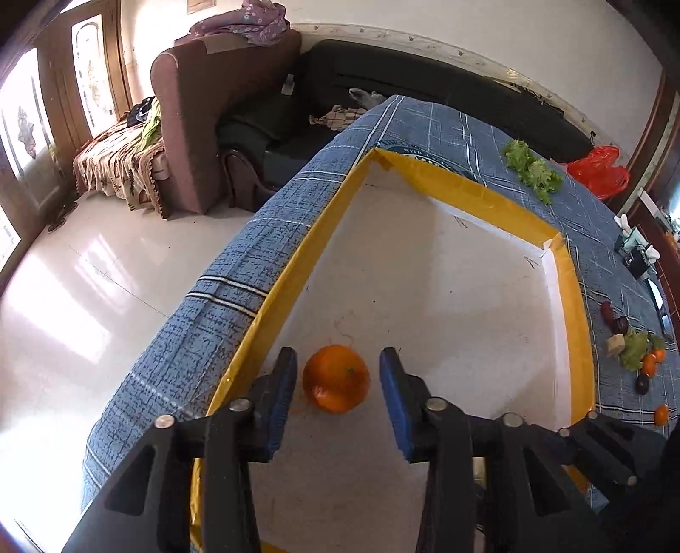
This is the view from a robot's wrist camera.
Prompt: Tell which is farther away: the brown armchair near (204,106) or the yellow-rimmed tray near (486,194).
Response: The brown armchair

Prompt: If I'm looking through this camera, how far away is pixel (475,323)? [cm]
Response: About 18.0 centimeters

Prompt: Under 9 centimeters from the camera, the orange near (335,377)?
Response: Nope

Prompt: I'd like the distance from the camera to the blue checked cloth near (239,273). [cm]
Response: About 17.3 centimeters

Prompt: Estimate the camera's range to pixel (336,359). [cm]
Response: About 11.7 centimeters

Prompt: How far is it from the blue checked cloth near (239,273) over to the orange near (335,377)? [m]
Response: About 0.104 meters

